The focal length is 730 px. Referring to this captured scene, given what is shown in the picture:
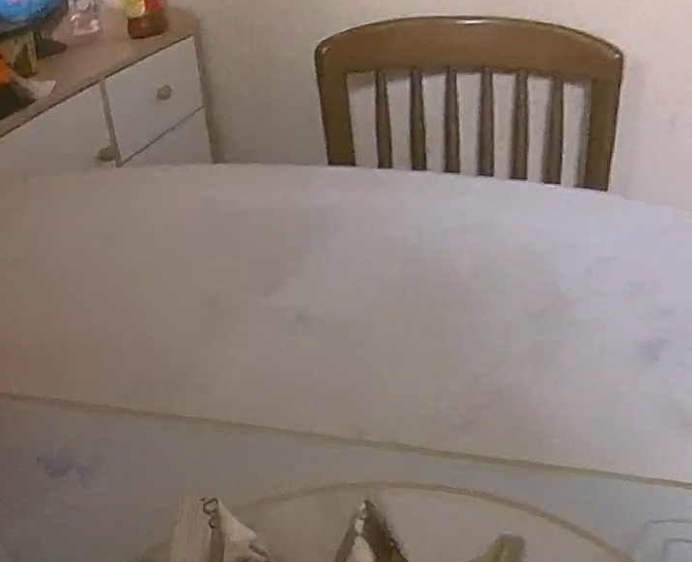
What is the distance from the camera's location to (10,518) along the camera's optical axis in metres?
0.275

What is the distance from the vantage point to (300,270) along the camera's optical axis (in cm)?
43.6

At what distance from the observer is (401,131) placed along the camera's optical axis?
44.15 inches

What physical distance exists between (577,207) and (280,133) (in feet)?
2.755

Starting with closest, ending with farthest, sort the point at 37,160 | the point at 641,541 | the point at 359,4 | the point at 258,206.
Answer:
the point at 641,541 → the point at 258,206 → the point at 37,160 → the point at 359,4

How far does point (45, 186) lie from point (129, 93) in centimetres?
43.3

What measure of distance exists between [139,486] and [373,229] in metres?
0.245

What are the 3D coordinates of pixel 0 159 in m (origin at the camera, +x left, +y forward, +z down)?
(0.388, 0.760, -0.156)

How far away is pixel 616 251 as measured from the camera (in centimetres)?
43.7

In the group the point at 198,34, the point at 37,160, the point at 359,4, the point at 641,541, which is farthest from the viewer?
the point at 198,34

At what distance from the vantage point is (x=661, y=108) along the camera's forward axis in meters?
1.048

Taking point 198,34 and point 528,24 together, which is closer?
point 528,24

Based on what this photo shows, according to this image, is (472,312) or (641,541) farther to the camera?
(472,312)

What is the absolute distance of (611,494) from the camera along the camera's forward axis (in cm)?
26.8

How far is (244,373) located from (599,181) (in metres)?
0.862

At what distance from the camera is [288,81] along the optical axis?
120.5 cm

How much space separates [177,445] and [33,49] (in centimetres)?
96.7

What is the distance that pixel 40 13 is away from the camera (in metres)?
1.113

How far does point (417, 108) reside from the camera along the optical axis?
1097 mm

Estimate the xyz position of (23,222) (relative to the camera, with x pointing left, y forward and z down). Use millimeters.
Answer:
(260, 555, -57)

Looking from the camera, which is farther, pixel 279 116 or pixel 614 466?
pixel 279 116

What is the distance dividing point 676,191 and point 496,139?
30.8cm

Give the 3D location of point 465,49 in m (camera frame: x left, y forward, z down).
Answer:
(-0.172, 1.024, -0.347)
